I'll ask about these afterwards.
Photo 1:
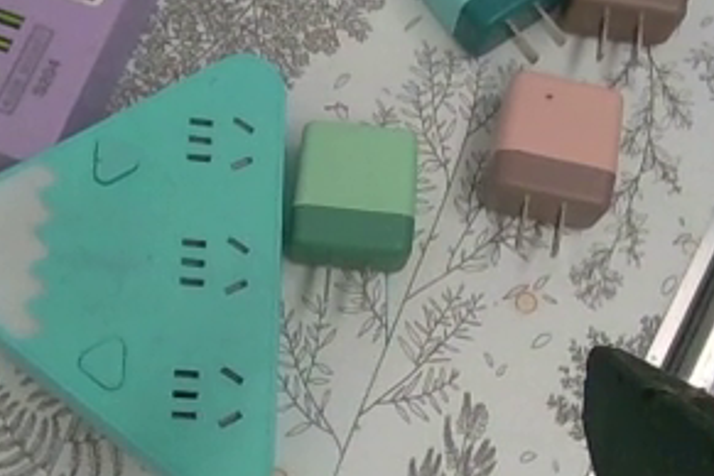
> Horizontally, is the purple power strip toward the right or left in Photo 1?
left
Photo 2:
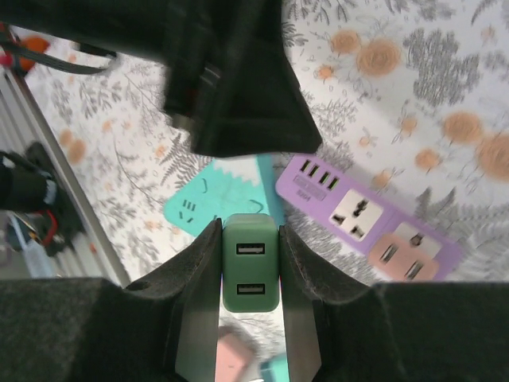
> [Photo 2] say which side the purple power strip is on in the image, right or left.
right
